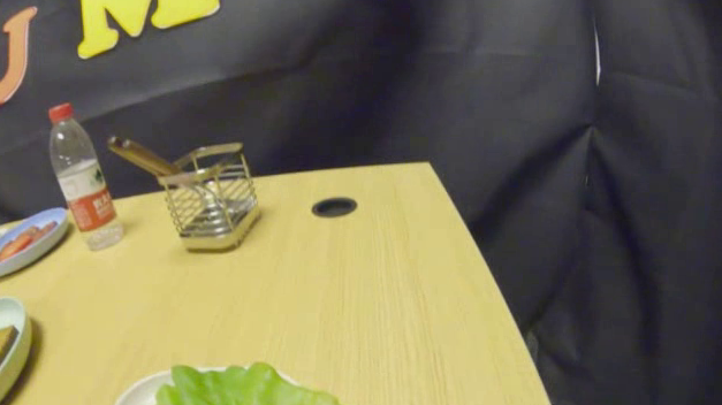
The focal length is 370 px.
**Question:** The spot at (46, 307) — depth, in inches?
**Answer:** 12.8 in

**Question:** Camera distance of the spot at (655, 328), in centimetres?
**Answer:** 44.4 cm

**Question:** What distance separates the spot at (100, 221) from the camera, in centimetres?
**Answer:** 43.4 cm

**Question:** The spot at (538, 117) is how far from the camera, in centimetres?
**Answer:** 66.3 cm

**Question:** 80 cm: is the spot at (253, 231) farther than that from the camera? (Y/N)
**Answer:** N

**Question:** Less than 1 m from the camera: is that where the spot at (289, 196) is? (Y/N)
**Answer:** Y

